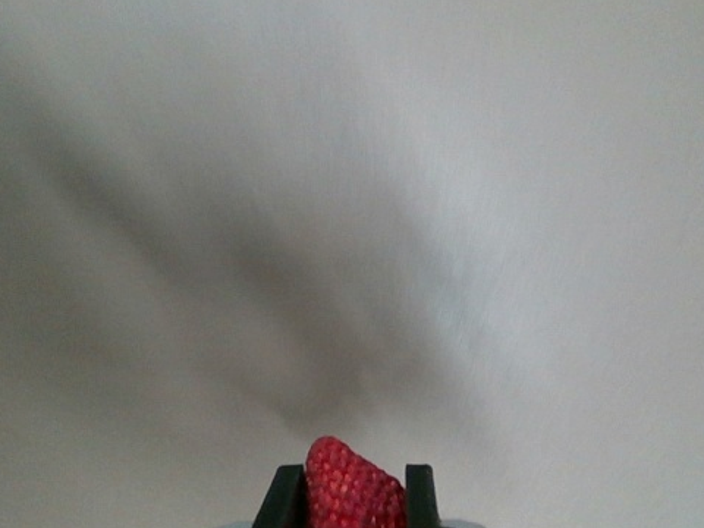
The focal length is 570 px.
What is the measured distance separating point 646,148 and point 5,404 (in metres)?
0.250

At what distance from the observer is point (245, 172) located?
20.3 centimetres

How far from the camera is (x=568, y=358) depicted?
0.677ft

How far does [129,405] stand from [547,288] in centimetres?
16.0

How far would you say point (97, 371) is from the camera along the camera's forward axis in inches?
8.30

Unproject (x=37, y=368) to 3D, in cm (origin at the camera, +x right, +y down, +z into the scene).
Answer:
(-11.4, 3.8, 21.1)

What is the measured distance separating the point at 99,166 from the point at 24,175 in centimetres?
2.6

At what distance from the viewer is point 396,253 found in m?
0.205

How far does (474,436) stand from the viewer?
0.210 m

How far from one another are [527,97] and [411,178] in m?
0.050

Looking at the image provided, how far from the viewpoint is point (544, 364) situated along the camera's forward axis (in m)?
0.207

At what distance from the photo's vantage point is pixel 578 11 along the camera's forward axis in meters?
0.195

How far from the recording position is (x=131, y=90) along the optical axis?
0.202m

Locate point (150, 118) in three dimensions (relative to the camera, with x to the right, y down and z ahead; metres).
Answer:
(-0.069, -0.050, 0.203)

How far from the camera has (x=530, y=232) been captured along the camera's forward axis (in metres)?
0.203

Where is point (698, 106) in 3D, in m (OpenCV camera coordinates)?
(0.125, -0.057, 0.197)

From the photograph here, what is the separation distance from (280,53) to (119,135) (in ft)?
0.205

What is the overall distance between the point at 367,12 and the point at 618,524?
21.4 cm
